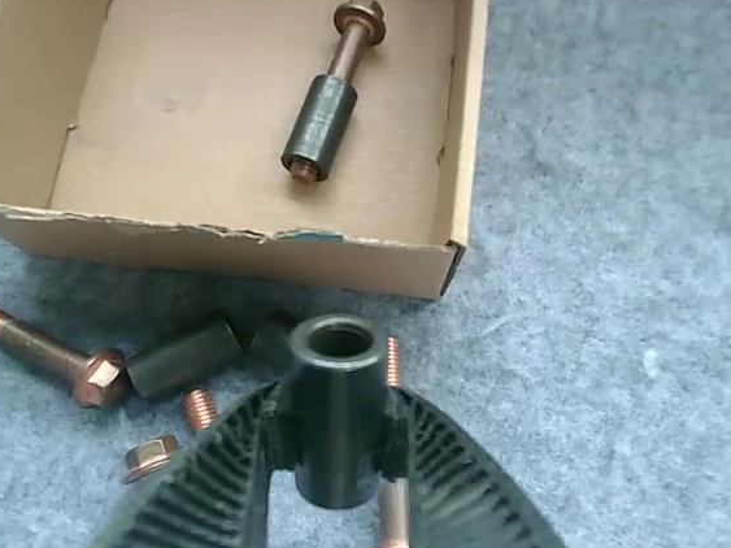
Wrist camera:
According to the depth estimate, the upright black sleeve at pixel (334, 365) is 10cm from the camera.
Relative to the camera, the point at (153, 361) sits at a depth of 18cm.
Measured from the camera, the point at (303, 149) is 20cm away.
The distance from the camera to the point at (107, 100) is 23cm.
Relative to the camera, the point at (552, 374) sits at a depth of 20cm.
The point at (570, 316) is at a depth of 20cm.
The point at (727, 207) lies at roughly 21cm from the camera.
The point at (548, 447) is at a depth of 19cm.
